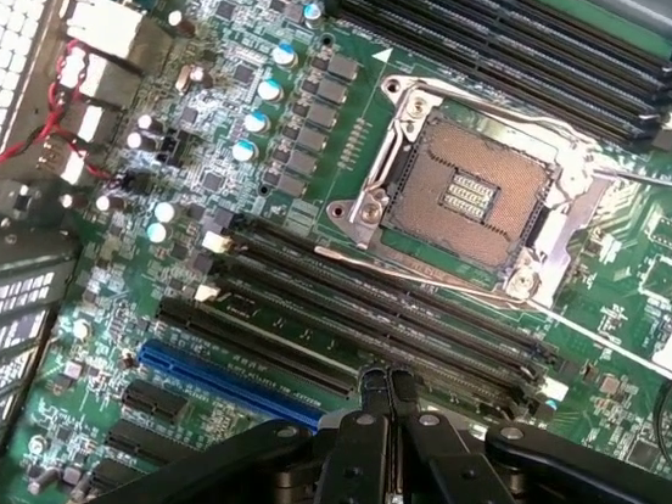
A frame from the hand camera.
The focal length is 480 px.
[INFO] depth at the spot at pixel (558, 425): 8.2 inches
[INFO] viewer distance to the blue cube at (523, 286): Can't see any blue cube
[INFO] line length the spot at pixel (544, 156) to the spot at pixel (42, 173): 8.1 inches
